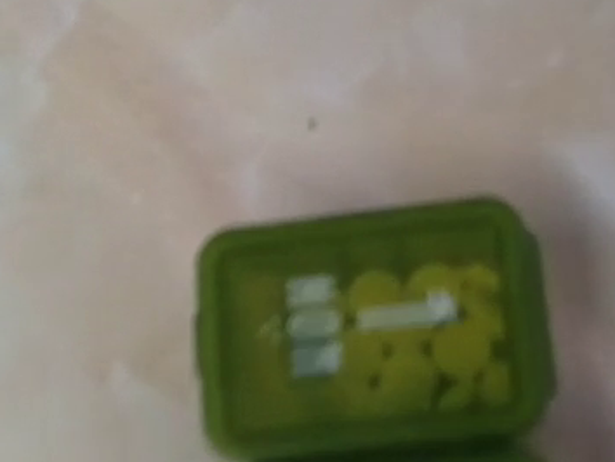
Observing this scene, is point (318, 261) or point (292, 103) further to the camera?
point (292, 103)

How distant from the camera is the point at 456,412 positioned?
9.7 cm

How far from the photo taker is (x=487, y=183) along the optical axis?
0.131m

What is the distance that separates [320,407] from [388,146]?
0.049 metres

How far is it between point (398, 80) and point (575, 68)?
2.8 centimetres

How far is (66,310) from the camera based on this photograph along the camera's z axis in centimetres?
13.4

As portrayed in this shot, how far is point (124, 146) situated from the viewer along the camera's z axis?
141 millimetres

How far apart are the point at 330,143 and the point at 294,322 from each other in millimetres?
41

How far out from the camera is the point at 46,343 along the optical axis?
133 millimetres

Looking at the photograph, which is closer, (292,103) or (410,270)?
(410,270)

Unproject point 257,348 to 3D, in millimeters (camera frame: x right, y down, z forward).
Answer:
(-6, 14, 103)

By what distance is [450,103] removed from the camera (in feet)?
0.444

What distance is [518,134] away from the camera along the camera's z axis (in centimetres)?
13.2

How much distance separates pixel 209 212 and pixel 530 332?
57 mm

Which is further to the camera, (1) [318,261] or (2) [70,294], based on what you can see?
(2) [70,294]

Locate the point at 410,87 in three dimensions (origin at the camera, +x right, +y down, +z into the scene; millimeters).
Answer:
(16, -22, 137)

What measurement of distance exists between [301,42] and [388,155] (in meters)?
0.024

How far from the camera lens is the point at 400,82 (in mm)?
137

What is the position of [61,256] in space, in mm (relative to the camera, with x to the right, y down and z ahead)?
(-38, 4, 136)

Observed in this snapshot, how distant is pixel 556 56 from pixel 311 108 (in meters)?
0.039

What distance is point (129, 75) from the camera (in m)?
0.144
